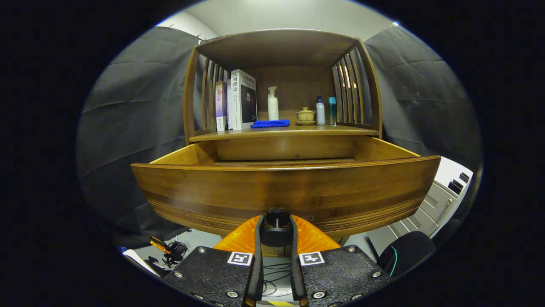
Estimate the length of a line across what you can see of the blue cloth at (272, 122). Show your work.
Actual size ~ 14.5 cm
Edges: (252, 124), (289, 122)
Size in the image = sqrt((289 - 252)**2 + (124 - 122)**2) = 37 px
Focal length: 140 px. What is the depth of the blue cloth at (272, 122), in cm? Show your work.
Depth = focal length * actual size / size in the image = 140 * 14.5 / 37 = 54.9 cm
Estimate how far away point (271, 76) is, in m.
0.581
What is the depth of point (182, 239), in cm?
72.1
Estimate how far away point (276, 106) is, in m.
0.541
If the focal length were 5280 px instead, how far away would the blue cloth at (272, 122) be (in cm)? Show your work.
Depth = focal length * actual size / size in the image = 5280 * 14.5 / 37 = 2069.2 cm
